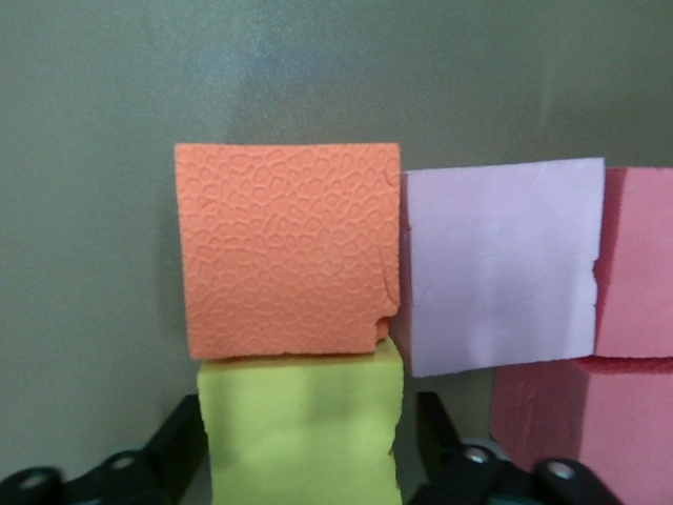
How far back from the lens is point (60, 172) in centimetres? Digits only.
15.8
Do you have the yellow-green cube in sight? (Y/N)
Y
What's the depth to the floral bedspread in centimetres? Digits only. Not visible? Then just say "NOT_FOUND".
NOT_FOUND
